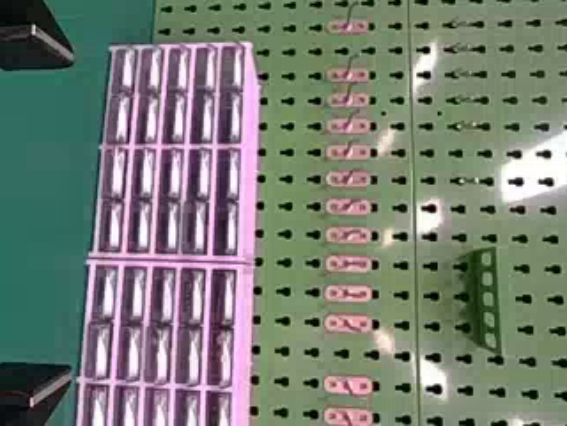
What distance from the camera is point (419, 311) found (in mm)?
647

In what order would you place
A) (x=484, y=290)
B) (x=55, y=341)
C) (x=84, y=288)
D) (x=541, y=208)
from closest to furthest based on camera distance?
(x=55, y=341), (x=84, y=288), (x=484, y=290), (x=541, y=208)

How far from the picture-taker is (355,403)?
624 mm

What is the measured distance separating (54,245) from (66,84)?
0.20m

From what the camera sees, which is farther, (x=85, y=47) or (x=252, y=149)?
(x=252, y=149)

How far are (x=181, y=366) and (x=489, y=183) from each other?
590 millimetres

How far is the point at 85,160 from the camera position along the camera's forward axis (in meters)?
0.51

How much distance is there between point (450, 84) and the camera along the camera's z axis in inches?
27.85

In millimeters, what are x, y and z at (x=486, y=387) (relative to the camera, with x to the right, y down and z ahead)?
(324, 280, 623)

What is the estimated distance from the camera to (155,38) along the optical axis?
2.437 ft

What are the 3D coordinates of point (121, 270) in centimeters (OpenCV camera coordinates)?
(-22.4, 8.0, 51.6)

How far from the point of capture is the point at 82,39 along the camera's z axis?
0.50 m

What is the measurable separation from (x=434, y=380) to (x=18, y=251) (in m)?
0.62

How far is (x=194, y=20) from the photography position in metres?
0.75

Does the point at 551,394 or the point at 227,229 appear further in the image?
the point at 551,394

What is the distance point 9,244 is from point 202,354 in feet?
0.86

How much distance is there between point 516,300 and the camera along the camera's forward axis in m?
0.65

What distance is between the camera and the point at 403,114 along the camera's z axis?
70.2 cm

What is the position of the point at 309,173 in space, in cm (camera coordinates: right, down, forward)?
(4.5, -7.1, 69.0)

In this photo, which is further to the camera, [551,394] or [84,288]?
[551,394]

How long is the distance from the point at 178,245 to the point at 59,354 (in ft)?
0.65

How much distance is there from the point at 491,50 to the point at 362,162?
12.44 inches

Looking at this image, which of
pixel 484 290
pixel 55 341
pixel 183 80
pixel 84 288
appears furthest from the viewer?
pixel 484 290
